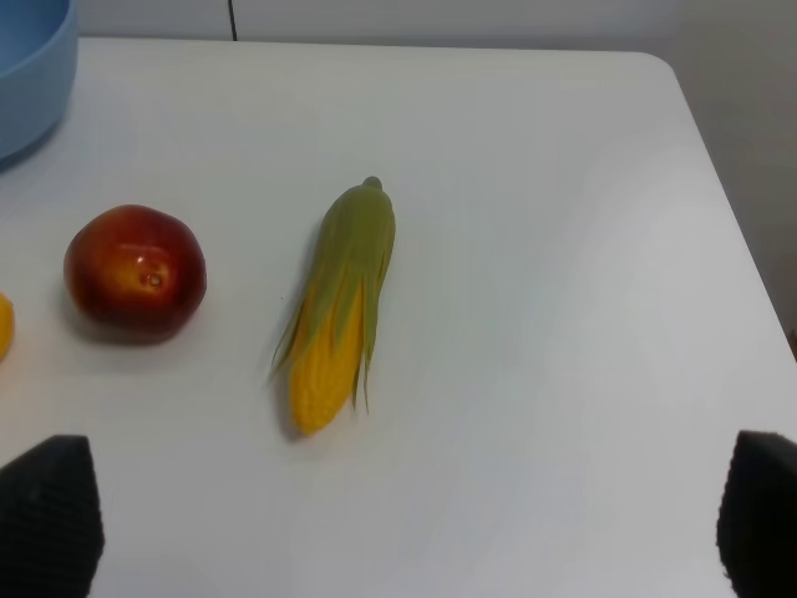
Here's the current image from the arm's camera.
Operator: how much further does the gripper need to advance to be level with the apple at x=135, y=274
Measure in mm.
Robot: 295 millimeters
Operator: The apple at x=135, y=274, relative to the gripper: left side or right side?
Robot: left
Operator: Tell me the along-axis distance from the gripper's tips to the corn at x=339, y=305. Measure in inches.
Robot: 12.1 inches
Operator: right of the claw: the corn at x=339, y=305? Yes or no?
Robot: no
